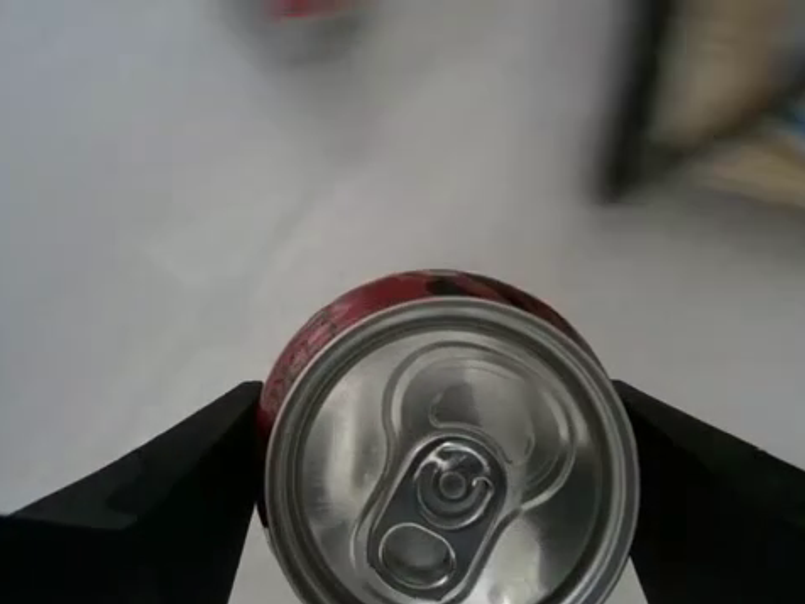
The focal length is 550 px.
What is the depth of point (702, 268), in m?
0.193
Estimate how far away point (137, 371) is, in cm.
20.5
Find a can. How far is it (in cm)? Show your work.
Position in the image: (447, 430)
Opposite edges: (264, 439), (633, 439)
Span in pixels = 633 − 264 = 369 px
True span ≈ 5.2 cm
Distance from the camera = focal length × true span ÷ span in pixels = 550 × 5.2 ÷ 369 = 7.8 cm
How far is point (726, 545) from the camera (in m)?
0.067
